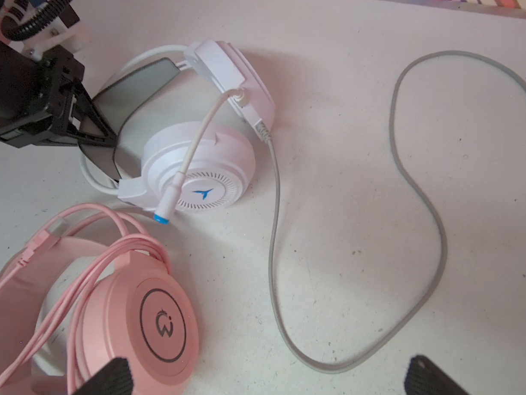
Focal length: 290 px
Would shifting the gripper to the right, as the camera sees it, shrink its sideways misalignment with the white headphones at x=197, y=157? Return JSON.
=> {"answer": "no"}
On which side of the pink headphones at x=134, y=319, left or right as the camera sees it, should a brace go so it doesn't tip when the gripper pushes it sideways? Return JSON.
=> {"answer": "left"}
